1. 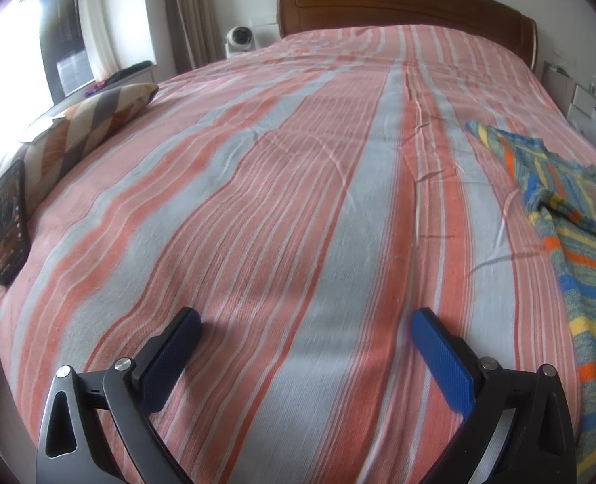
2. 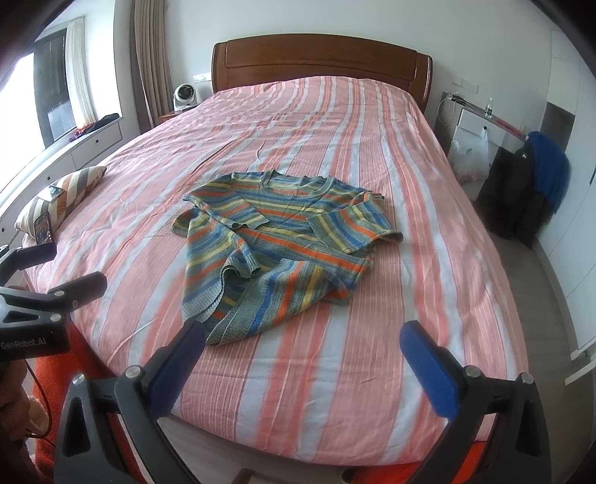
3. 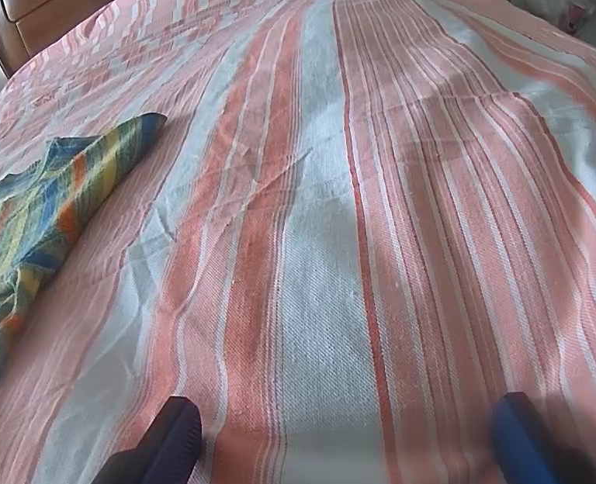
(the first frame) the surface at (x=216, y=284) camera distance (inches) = 4.1
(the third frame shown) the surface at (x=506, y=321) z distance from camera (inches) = 4.3
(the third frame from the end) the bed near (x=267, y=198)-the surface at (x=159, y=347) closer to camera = surface at (x=159, y=347)
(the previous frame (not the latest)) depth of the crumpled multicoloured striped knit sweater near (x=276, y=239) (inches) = 15.2
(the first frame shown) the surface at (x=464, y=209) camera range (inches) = 4.8
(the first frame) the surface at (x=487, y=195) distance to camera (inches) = 5.1
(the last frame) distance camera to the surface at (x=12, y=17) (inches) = 63.0
